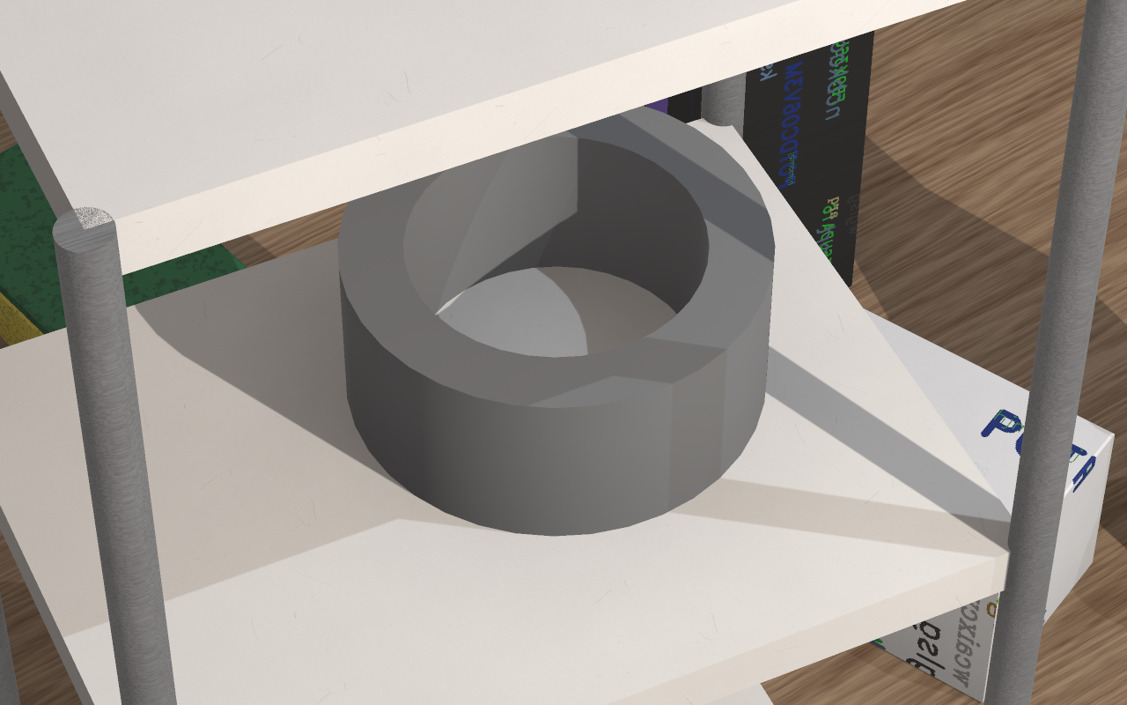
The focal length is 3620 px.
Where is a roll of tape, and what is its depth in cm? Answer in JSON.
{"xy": [572, 411], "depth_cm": 86.4}
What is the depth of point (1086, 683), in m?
1.149
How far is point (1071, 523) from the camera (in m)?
1.137
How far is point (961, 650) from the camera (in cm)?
113.1
